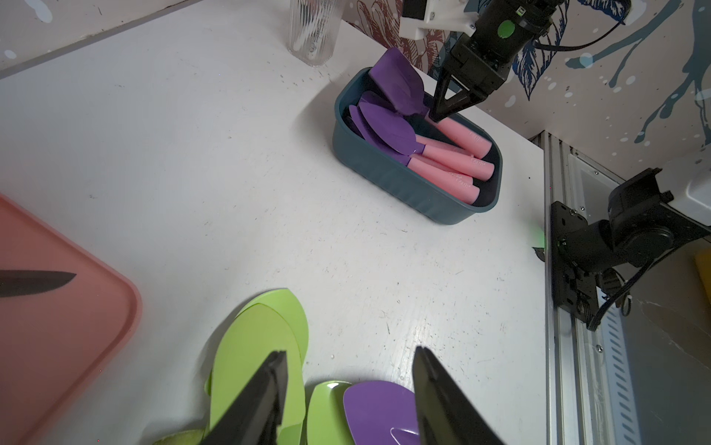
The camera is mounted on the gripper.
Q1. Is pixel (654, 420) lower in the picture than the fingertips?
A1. yes

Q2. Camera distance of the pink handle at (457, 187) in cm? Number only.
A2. 33.4

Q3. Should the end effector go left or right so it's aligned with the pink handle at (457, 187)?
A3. right

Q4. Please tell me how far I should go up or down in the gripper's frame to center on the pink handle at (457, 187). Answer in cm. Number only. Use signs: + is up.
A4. -3.0

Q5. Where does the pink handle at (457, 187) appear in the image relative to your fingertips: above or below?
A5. above

